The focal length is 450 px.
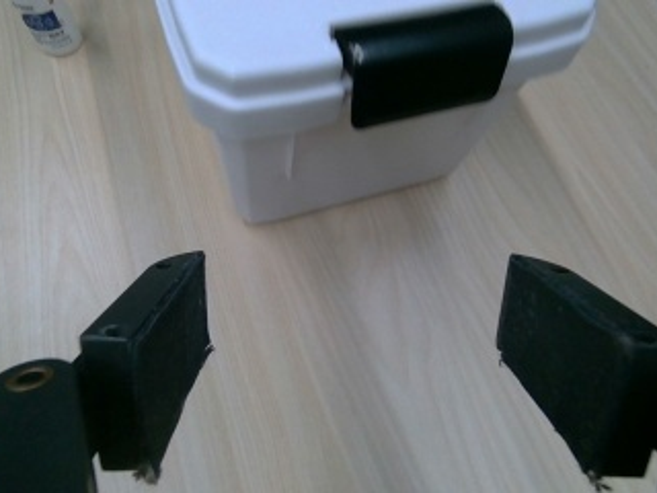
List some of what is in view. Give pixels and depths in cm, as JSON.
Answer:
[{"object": "black end latch", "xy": [426, 62], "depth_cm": 15.9}, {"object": "box", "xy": [358, 114], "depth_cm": 16.4}]

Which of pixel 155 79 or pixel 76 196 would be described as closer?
pixel 76 196

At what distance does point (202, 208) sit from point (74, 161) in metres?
0.09

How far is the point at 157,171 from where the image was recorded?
29.0cm

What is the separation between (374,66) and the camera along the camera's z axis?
0.15m

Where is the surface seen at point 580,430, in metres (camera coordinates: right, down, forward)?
(0.043, 0.031, 0.077)

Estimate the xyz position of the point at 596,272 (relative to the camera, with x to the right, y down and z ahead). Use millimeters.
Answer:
(181, 17, 309)

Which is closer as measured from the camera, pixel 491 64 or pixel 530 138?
pixel 491 64

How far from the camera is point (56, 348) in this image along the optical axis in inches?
9.63

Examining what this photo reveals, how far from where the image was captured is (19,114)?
0.953 ft

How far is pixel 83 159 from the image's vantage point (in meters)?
0.29

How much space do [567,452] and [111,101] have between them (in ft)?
1.20

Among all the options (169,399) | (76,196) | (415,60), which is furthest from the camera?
(76,196)

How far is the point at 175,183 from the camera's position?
0.29 meters

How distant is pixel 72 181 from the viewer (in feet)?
0.92

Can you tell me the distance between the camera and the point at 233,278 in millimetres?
273

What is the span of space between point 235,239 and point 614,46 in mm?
360

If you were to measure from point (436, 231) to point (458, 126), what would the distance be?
0.278ft
